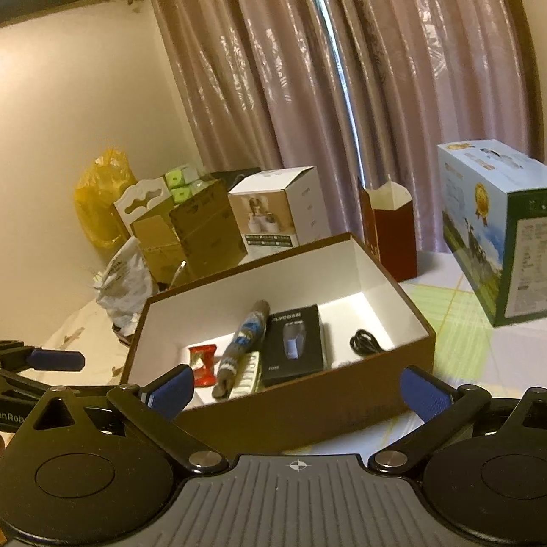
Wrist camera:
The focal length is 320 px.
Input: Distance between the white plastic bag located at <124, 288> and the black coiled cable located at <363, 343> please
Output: distance from the white plastic bag located at <124, 288> to the black coiled cable located at <363, 343> is roughly 105.1 cm
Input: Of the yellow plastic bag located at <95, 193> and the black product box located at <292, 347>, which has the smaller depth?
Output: Measured from the camera, the closer of the yellow plastic bag located at <95, 193> and the black product box located at <292, 347> is the black product box.
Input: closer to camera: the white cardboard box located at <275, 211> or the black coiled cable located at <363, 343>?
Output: In the depth comparison of the white cardboard box located at <275, 211> and the black coiled cable located at <363, 343>, the closer one is the black coiled cable.
